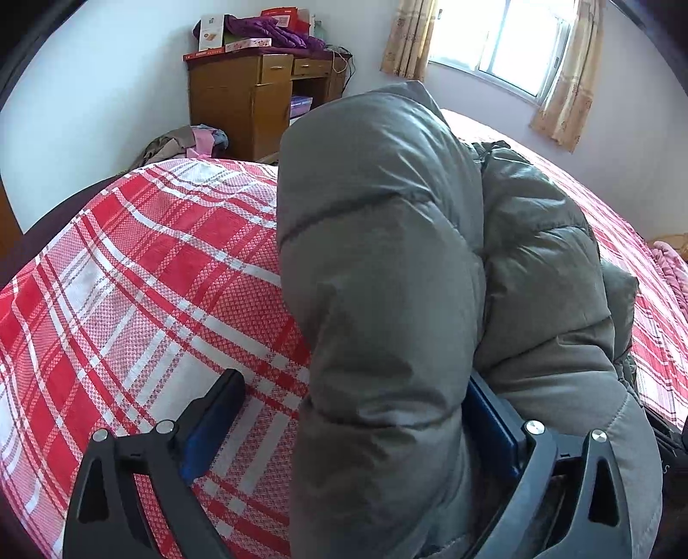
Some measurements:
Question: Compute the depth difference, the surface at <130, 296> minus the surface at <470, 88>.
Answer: -47.6 inches.

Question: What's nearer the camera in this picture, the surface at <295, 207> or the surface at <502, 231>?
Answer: The surface at <295, 207>.

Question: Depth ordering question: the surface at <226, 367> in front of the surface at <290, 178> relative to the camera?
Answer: No.

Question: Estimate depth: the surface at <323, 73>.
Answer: 51.6 inches.

